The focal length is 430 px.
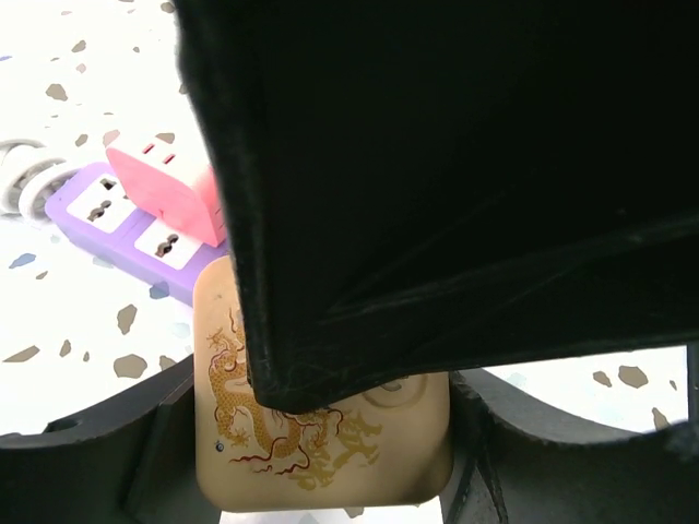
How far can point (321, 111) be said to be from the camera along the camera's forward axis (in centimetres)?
3.5

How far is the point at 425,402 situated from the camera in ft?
0.294

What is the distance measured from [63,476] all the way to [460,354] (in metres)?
0.056

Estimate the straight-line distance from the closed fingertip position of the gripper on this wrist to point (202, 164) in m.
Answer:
0.116

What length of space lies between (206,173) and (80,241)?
119 mm

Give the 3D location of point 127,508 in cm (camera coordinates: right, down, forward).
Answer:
(-3.7, 3.9, 6.8)

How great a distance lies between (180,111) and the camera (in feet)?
1.125

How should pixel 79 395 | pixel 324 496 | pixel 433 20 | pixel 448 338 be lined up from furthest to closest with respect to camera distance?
1. pixel 79 395
2. pixel 324 496
3. pixel 448 338
4. pixel 433 20

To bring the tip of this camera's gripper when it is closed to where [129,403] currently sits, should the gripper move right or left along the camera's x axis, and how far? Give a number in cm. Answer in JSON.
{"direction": "left", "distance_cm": 3.6}

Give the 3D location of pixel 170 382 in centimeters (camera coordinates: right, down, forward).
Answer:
(-4.2, 2.6, 9.5)

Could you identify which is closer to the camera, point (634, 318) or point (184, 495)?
point (634, 318)

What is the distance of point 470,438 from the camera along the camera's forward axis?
8.1cm

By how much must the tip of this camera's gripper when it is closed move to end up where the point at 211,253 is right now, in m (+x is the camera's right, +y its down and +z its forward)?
(-0.076, -0.031, 0.100)

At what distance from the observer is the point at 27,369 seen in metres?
0.238

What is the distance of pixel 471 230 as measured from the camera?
48 millimetres

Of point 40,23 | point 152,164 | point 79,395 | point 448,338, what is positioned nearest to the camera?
point 448,338

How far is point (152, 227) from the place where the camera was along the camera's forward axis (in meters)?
0.252

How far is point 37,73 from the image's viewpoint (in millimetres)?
349

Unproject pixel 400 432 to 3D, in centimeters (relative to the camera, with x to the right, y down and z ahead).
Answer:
(0.9, 3.5, 8.8)

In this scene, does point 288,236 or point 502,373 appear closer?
point 288,236

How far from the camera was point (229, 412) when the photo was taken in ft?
0.291

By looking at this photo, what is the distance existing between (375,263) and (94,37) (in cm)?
45.2

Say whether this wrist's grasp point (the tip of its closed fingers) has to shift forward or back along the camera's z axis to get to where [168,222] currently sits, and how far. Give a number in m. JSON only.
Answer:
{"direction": "forward", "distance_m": 0.100}

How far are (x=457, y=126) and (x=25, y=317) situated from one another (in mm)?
301

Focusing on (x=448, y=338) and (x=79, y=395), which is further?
(x=79, y=395)

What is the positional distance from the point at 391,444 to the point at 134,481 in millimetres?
48

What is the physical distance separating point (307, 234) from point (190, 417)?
2.76 inches
